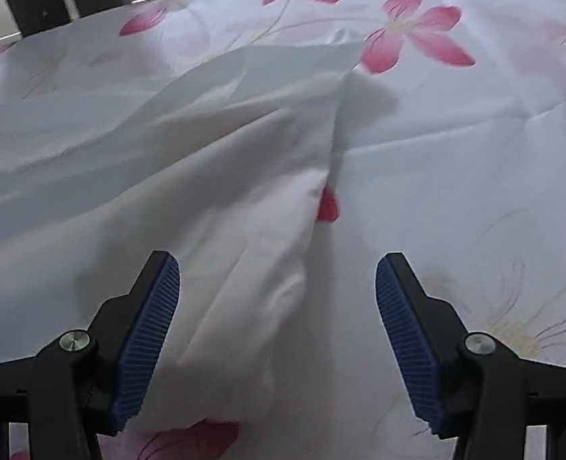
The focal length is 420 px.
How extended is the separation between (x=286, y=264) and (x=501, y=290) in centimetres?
8.7

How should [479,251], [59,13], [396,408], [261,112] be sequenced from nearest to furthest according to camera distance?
[396,408]
[479,251]
[261,112]
[59,13]

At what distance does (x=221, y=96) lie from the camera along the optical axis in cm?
20.4

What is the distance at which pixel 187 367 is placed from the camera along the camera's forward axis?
0.136 metres

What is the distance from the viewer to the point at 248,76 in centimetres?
21.1

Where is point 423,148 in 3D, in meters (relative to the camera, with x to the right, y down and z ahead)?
(0.070, -0.039, 0.195)

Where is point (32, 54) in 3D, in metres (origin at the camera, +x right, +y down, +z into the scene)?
(-0.235, -0.154, 0.312)

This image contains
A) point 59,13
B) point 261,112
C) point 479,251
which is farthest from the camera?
point 59,13

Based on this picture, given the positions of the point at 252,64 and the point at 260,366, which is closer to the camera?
the point at 260,366

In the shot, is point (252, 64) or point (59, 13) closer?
point (252, 64)

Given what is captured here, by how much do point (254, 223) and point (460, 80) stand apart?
0.151 m

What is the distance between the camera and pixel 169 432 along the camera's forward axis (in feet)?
0.447

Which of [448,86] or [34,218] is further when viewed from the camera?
[448,86]

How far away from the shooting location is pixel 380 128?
206 mm

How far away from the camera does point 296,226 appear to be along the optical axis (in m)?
0.171

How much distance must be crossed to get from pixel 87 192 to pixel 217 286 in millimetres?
81

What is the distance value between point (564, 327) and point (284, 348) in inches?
4.39

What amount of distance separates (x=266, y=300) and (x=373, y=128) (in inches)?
4.26

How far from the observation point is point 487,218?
0.555 feet

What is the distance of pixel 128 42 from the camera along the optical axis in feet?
0.962

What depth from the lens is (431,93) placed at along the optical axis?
216mm

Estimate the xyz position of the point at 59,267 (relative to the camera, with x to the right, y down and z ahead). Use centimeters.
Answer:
(-9.4, 1.9, 15.9)

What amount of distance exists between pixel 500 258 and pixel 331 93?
118 millimetres
